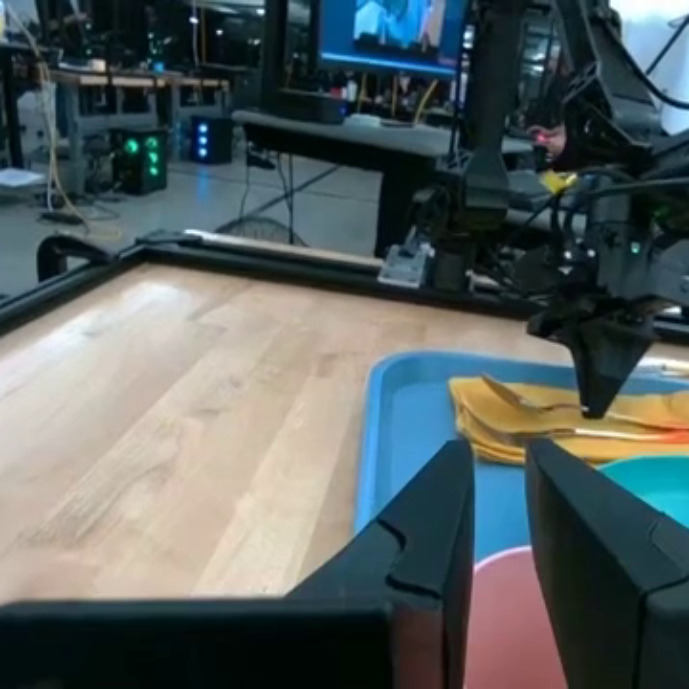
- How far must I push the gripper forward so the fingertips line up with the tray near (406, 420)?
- 13.3 in
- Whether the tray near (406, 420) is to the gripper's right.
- no
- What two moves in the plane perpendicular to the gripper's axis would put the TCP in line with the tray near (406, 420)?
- left: 1.3 in and down: 6.3 in
